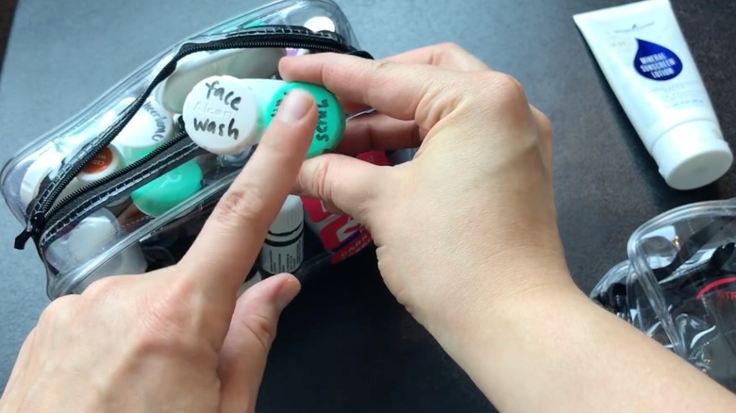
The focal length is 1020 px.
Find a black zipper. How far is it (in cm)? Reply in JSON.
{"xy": [108, 133], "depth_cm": 40.0}
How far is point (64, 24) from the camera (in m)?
0.53
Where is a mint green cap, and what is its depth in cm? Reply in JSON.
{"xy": [324, 121], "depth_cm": 40.1}
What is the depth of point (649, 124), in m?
0.50
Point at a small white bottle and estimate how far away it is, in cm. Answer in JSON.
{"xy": [284, 239], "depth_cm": 43.8}
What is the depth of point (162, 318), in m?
0.35
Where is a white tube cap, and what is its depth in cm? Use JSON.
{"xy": [693, 155], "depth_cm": 47.7}
